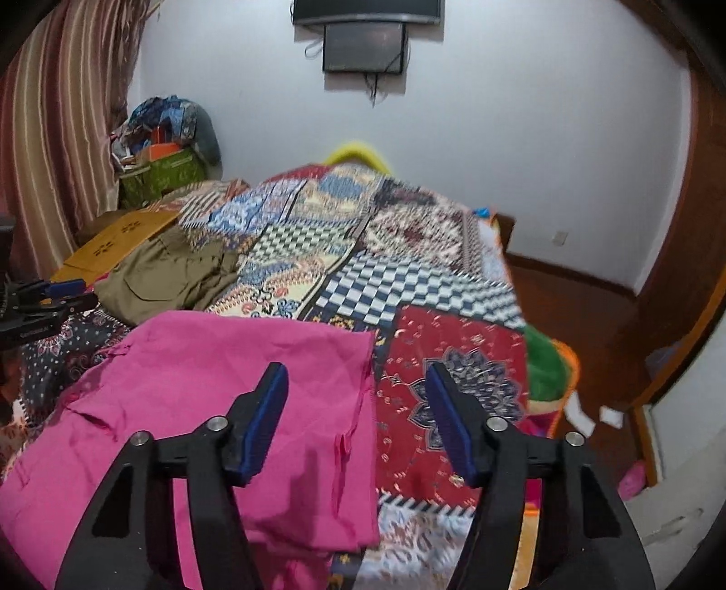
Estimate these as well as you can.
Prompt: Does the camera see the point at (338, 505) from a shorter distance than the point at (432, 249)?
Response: Yes

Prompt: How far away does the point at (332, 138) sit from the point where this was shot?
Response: Approximately 51.2 inches

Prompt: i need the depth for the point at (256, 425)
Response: Approximately 3.0 inches

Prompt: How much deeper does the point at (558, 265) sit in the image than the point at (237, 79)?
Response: Approximately 11.8 inches

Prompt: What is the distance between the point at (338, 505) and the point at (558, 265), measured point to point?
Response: Approximately 72.8 inches

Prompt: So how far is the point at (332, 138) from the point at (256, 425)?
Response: Approximately 60.0 inches

